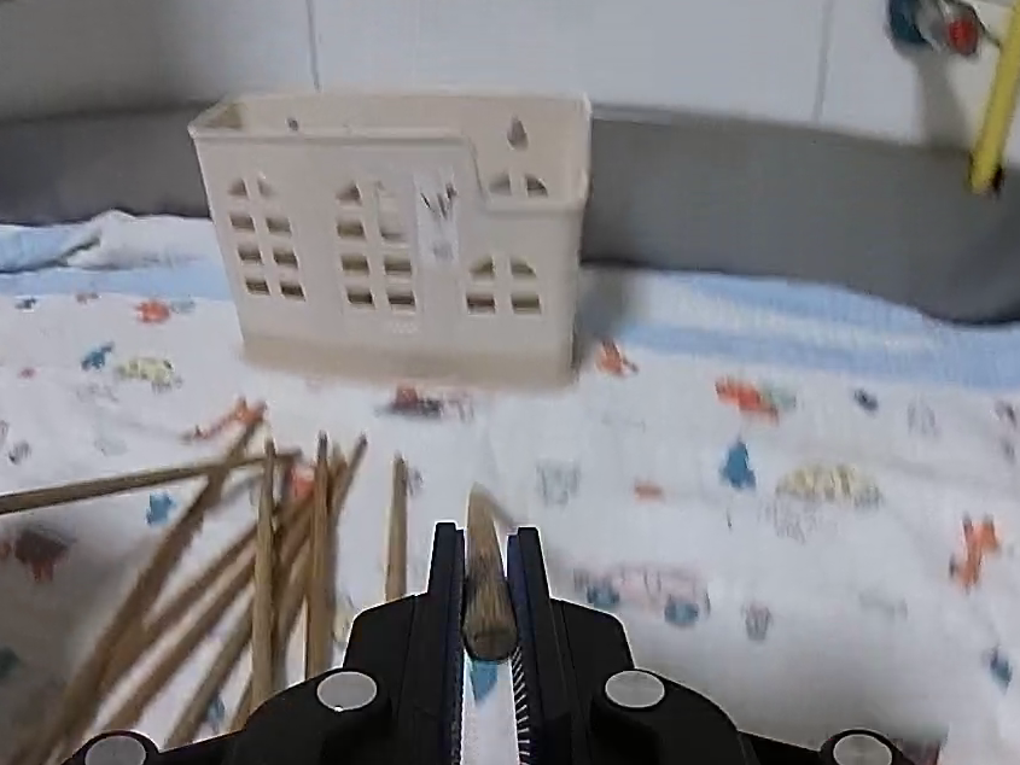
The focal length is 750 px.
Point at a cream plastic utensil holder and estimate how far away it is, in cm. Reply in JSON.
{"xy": [394, 235], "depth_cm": 34.6}
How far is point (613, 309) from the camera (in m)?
0.450
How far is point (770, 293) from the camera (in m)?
0.452
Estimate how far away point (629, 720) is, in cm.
7.3
